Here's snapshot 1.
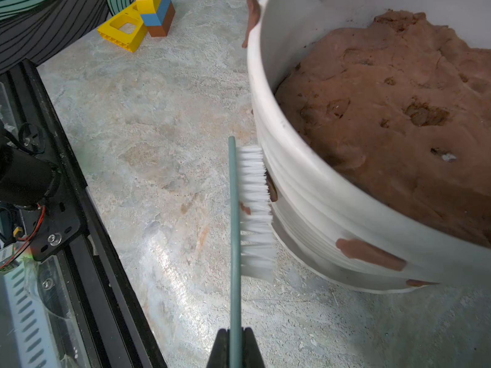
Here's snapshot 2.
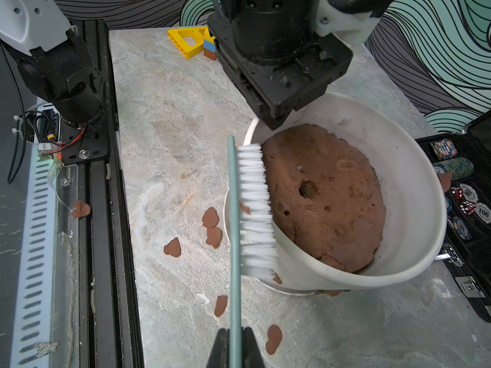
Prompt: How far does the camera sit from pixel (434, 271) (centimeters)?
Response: 36.0 centimeters.

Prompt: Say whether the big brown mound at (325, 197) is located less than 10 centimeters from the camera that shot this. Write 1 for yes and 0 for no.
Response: 0

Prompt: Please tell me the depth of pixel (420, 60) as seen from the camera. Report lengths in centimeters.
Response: 52.3 centimeters.

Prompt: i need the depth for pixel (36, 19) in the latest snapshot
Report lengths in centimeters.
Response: 21.5 centimeters.

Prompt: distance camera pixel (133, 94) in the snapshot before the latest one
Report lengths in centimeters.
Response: 29.3 centimeters.

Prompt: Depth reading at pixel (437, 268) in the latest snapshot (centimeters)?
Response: 36.3 centimeters.

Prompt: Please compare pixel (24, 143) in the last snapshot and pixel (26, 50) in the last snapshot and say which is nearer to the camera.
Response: Pixel (26, 50) in the last snapshot.

